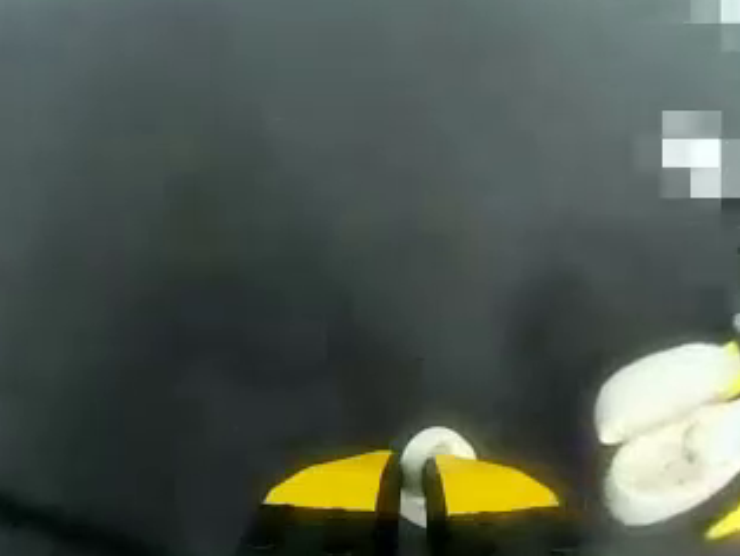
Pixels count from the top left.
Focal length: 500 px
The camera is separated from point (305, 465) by 145 mm.
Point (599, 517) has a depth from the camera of 146 mm.
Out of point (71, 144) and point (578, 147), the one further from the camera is point (578, 147).
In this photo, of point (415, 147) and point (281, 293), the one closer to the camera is point (281, 293).
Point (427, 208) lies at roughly 209 mm from the camera.
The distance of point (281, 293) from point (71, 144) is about 127 mm.
